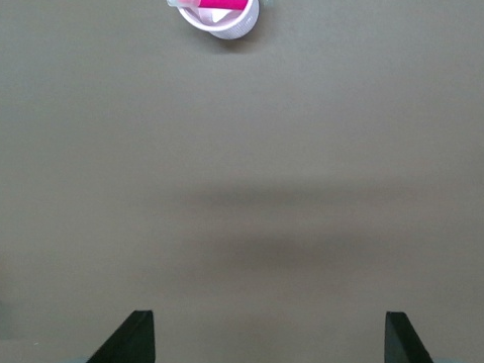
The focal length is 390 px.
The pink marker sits 38.7 cm from the gripper's fingertips.
